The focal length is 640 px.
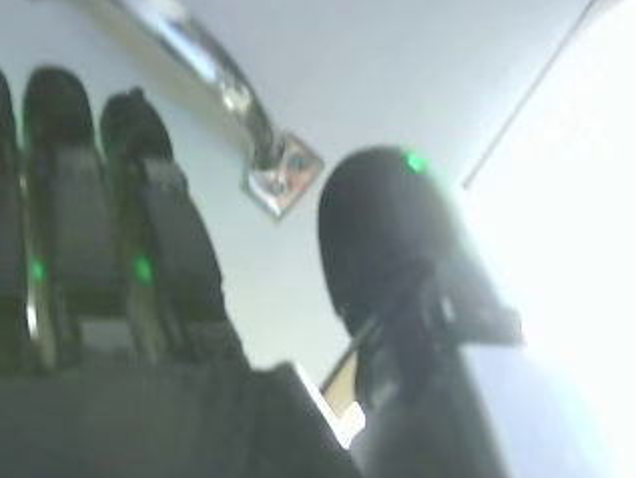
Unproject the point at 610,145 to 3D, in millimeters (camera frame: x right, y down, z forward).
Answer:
(233, -74, 550)

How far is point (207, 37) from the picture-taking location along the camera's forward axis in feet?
0.735

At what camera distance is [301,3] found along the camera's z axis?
26.7cm

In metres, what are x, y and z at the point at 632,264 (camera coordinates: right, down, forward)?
(0.249, 0.021, 0.541)

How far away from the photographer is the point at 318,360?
0.819 ft

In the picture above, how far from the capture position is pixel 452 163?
0.286 m

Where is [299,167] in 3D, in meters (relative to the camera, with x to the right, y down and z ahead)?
(-0.008, -0.027, 0.252)

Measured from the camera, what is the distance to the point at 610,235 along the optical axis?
537mm

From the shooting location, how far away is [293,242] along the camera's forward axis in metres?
0.249

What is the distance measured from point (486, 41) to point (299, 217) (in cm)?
12.4

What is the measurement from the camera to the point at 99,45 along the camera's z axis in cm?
23.1

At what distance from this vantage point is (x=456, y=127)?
0.289 m

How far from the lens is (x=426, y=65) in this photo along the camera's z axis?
0.942 feet
